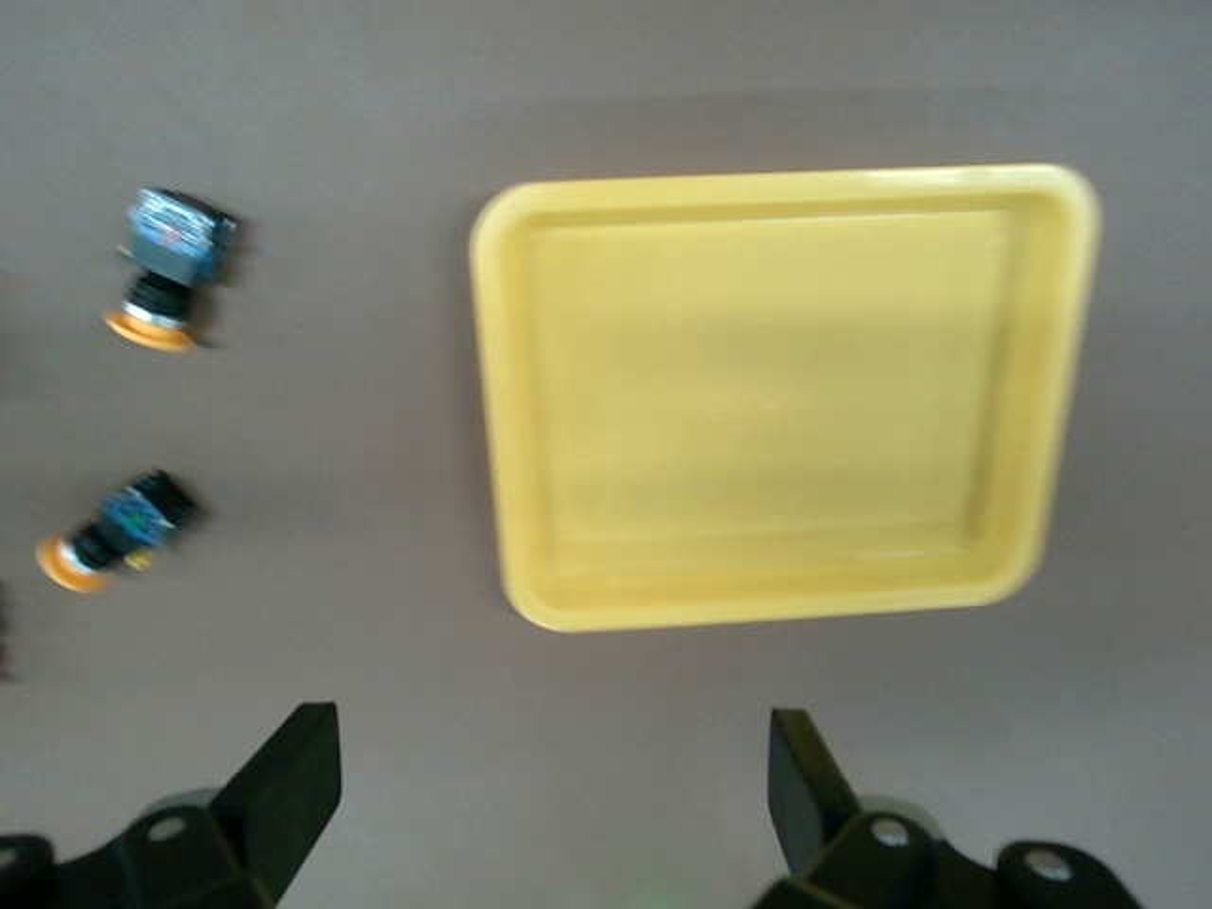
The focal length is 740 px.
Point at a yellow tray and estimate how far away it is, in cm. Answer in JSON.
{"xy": [777, 398], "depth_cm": 44.4}
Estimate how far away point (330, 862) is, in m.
0.554
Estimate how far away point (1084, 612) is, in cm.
50.9
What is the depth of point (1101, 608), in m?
0.509
